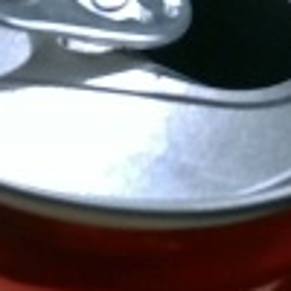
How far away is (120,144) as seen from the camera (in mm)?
65

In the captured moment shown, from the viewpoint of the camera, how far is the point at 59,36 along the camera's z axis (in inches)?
2.86

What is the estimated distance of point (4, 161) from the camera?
0.197 feet

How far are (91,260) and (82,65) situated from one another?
0.94 inches

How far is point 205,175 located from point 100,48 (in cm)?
2.0

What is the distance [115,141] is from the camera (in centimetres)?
6.5

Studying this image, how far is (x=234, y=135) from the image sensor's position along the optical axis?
0.226 ft

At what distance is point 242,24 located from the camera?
87mm

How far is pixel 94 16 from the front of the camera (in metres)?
0.074

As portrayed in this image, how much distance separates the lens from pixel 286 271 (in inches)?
2.61

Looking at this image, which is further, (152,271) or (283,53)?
(283,53)

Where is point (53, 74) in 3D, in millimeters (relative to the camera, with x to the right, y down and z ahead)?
(-10, -8, 69)

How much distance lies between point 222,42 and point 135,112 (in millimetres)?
24

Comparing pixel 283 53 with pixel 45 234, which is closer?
pixel 45 234

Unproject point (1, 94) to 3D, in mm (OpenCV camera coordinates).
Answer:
(-15, -5, 66)

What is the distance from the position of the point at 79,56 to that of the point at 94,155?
0.014 m

